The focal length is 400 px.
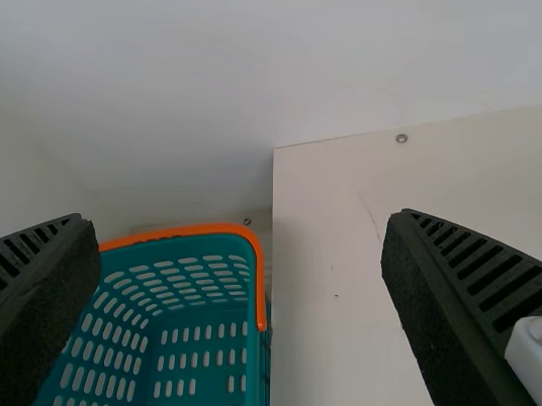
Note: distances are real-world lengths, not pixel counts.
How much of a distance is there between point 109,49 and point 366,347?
425mm

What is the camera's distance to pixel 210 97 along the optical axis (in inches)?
19.39

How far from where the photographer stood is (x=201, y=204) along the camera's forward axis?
68.6 cm

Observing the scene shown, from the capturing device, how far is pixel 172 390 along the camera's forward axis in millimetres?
550

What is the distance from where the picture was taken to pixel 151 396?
1.796 feet

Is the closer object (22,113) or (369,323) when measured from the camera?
(369,323)

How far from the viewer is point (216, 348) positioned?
1.874ft

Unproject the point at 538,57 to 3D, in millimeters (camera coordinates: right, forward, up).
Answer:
(297, 430, 162)

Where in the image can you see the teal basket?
[198, 356]

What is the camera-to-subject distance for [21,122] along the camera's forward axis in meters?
0.543

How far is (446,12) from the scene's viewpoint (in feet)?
1.290

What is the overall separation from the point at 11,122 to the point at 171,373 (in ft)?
1.373

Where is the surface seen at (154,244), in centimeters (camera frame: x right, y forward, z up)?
(-14.1, 47.8, -5.0)

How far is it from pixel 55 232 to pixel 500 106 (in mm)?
530

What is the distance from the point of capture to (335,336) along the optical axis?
0.397m

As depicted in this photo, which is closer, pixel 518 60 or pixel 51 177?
pixel 518 60

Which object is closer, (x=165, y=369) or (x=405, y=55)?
(x=405, y=55)

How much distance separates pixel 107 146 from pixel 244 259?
275mm
